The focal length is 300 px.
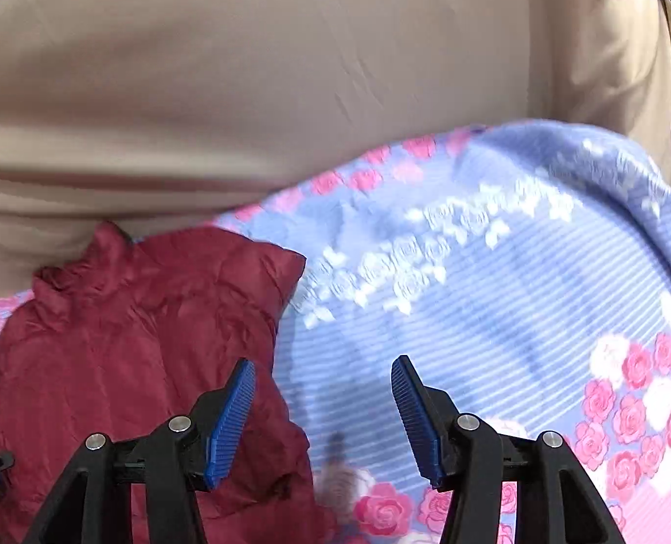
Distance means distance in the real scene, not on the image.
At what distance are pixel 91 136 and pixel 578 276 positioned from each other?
40.9 centimetres

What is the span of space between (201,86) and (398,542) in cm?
34.7

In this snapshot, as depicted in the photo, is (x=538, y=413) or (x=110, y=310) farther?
(x=110, y=310)

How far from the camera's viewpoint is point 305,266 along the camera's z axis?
251 millimetres

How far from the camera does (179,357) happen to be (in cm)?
19.4

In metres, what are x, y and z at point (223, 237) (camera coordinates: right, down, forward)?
(-0.105, -0.033, 0.271)

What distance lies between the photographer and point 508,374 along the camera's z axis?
0.521 ft

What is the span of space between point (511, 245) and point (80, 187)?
410 mm

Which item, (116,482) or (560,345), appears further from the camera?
(560,345)

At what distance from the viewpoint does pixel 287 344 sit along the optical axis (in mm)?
215

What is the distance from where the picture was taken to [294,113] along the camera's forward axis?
0.803ft

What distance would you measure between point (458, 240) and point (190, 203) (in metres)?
0.27

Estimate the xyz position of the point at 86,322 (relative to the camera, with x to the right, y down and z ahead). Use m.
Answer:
(-0.265, 0.049, 0.238)

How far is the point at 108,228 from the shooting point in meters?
0.29

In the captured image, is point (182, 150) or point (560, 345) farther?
point (182, 150)

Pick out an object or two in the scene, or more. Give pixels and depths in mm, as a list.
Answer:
- flowery blanket (493, 303): 184 mm

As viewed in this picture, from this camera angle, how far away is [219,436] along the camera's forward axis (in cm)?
6.9

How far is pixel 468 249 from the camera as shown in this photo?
20.9cm
